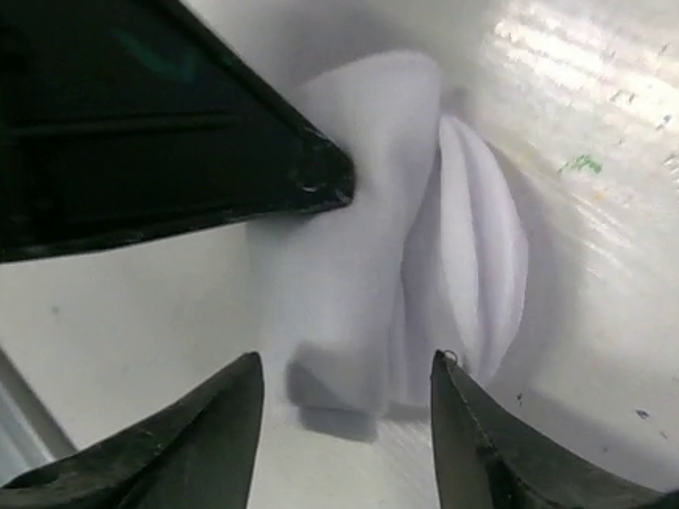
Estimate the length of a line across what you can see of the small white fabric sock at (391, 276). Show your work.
Actual size: about 9.7 cm
Edge pixels: (368, 58), (405, 403)
Size in the image = sqrt((405 - 368)^2 + (403 - 58)^2) = 347 px
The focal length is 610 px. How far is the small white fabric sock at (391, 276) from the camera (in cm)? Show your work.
Distance from the camera = focal length * actual size / size in the image = 610 * 9.7 / 347 = 17.1 cm
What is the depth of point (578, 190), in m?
0.15
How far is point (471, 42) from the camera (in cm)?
16.9
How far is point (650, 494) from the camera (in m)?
0.07
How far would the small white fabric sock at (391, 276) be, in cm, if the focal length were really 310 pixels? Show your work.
Distance from the camera = focal length * actual size / size in the image = 310 * 9.7 / 347 = 8.7 cm
